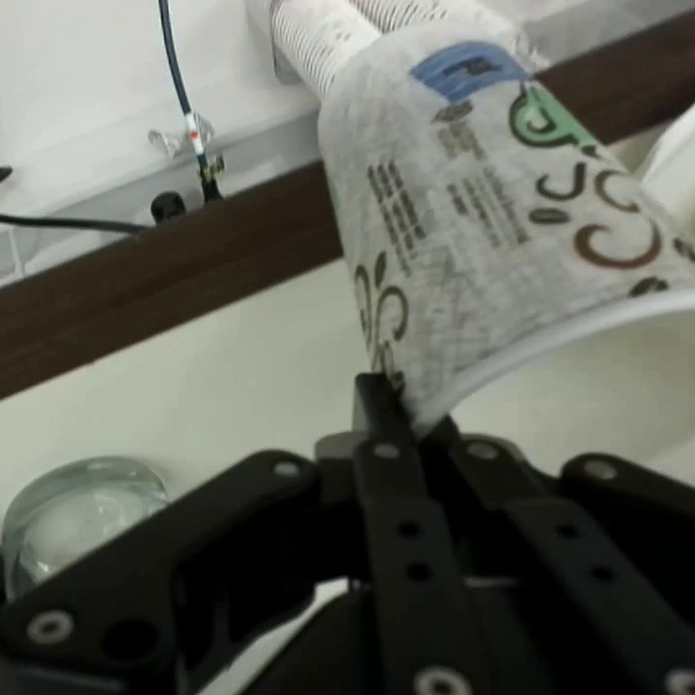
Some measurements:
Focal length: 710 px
Q1. What depth would a depth sensor at the camera report for the paper cup at 549,317? Answer in inches. No need to be exact.
A1. 5 inches

Q2. Looking at this picture, how long is the paper cup at 549,317? Answer in inches. No need to be exact.
A2. 5 inches

Q3. For the paper cup at 549,317, is its width over 2 inches? Answer yes or no.
A3. Yes

